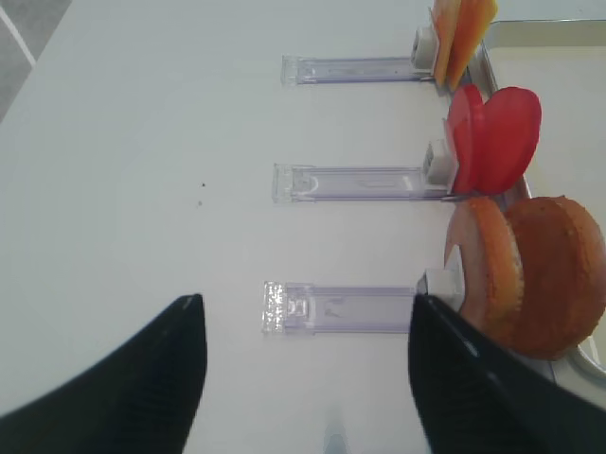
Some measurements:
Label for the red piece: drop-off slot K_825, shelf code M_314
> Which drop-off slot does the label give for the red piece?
K_825
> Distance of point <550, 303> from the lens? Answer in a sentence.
It's 26.0 cm away.
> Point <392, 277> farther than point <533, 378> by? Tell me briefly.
About 26.5 cm further away.
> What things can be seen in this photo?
Clear plastic strips, white blocks, orange, red and brown pieces, white surface
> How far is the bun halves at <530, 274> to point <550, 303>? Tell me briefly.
Looks like 2.2 cm.
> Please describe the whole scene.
Three clear plastic strips lie one above another on a white surface, each with a small white block at its right end. Orange, red and brown pieces that look like play food sit beside the blocks on the right. Dark rounded shapes, probably the gripper's fingers, show along the bottom edge.
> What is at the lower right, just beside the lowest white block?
Two rounded brown pieces, like bun halves
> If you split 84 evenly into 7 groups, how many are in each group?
Each group has 12.
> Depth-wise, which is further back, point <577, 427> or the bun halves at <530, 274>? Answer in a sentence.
That would be the bun halves at <530, 274>.
